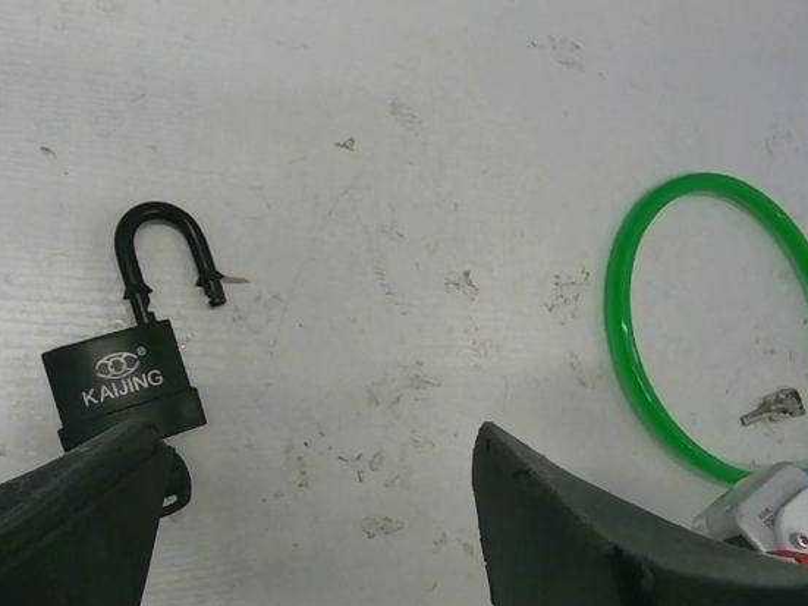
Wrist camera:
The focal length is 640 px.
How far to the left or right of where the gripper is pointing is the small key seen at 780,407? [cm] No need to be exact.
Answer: That's 30 centimeters to the right.
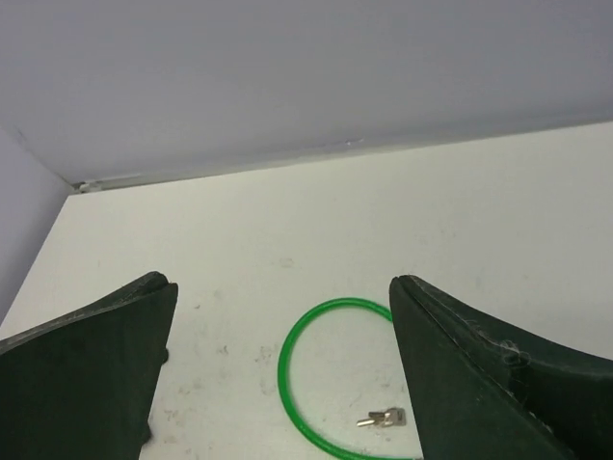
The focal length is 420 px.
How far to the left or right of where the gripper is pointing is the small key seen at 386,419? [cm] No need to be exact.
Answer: That's 12 centimeters to the right.
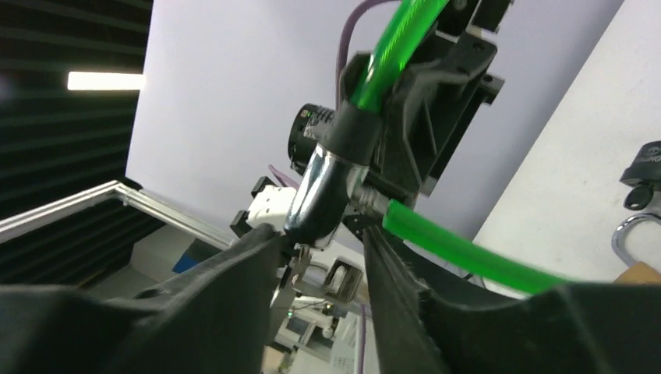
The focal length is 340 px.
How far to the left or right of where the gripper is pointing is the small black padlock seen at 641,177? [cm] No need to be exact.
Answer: That's 34 centimeters to the right.
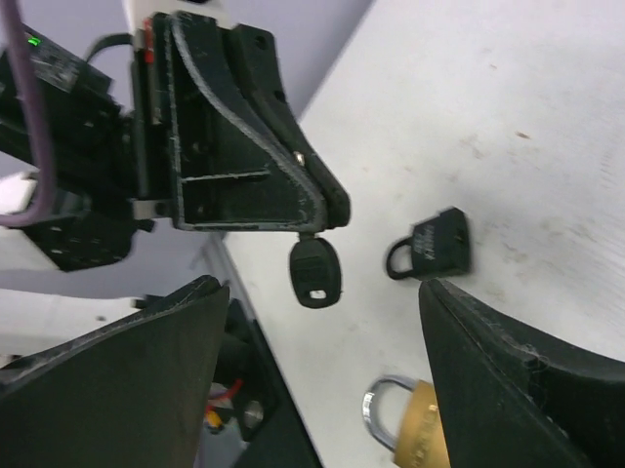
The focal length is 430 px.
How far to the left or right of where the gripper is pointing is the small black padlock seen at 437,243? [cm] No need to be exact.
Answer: That's 9 centimeters to the right.
